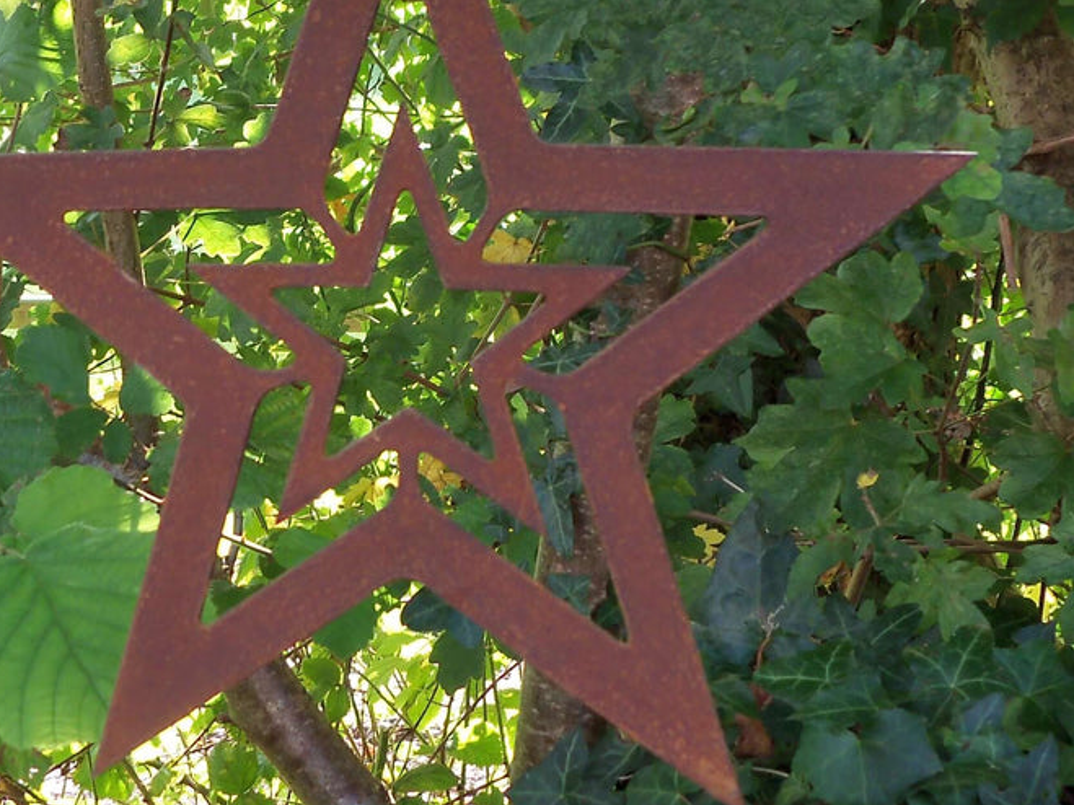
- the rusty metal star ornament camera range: 0.769 meters
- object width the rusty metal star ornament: 0.364 meters
